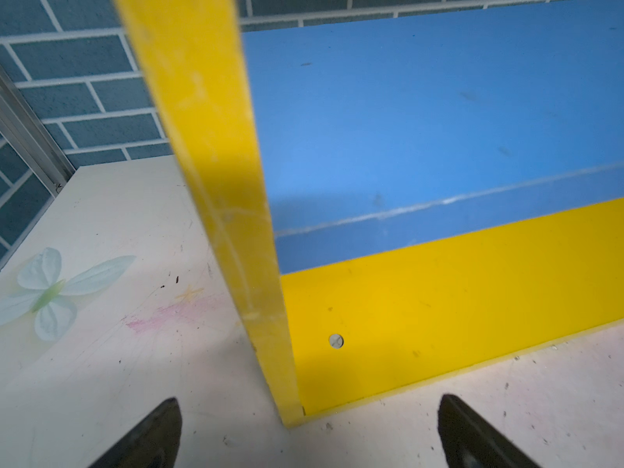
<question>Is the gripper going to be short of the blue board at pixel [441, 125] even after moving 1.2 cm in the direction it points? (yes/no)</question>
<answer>yes</answer>
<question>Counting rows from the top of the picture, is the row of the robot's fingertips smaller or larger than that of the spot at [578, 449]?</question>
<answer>smaller</answer>
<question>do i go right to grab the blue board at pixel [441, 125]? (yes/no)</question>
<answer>yes</answer>
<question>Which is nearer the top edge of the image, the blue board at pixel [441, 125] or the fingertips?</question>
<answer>the blue board at pixel [441, 125]</answer>
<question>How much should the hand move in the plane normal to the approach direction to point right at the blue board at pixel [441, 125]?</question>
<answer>4.3 cm right, 8.5 cm up</answer>
